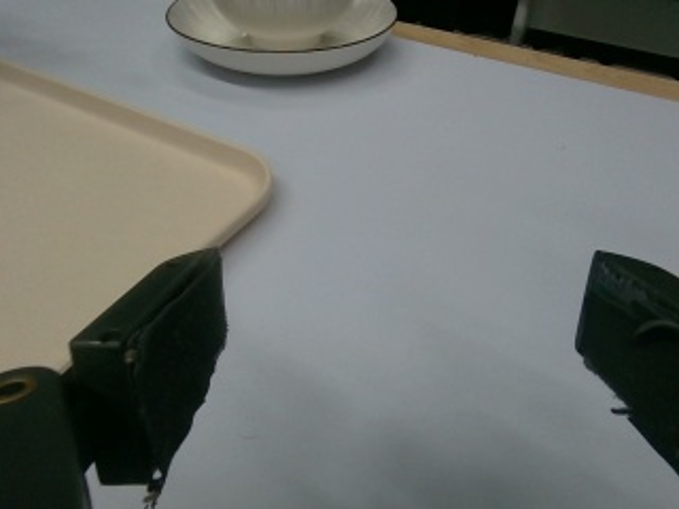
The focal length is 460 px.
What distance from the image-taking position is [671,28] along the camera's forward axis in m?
1.36

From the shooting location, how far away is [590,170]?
0.26 meters

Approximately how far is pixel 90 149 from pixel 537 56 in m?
0.40

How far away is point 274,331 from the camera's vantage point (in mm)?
184

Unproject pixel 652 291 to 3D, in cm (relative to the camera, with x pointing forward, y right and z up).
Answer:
(7.3, 5.1, -0.6)

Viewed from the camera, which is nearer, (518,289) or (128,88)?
(518,289)

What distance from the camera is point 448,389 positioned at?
0.17m

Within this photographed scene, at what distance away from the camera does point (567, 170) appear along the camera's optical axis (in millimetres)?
264

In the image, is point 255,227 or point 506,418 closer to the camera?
point 506,418

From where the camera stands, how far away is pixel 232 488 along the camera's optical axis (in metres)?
0.14

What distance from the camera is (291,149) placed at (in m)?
0.28

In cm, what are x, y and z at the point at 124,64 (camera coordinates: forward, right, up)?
(36.7, -16.9, 14.9)

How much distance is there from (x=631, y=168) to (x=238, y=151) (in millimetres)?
228

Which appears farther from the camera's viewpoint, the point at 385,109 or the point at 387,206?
the point at 385,109

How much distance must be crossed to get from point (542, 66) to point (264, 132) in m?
0.28

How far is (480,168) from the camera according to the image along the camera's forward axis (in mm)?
265

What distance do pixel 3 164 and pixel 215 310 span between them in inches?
9.81

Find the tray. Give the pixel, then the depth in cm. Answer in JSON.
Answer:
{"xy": [32, 211], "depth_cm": 23.5}
